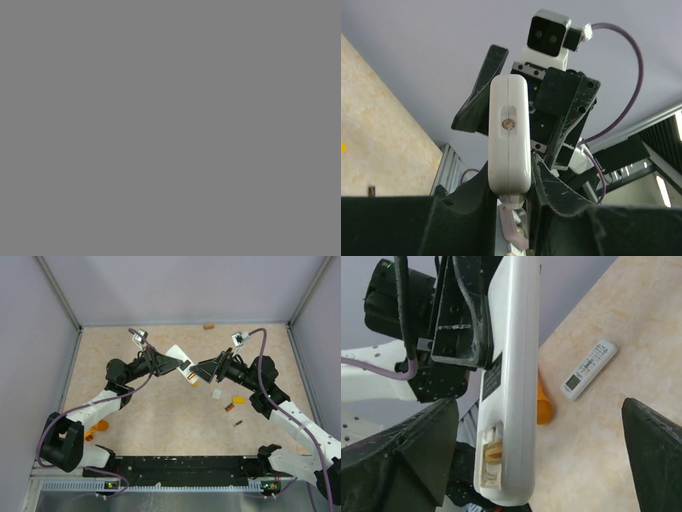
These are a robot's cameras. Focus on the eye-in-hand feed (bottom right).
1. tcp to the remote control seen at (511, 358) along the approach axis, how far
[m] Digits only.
0.016
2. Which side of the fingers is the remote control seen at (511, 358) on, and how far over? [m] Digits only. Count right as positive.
-0.012
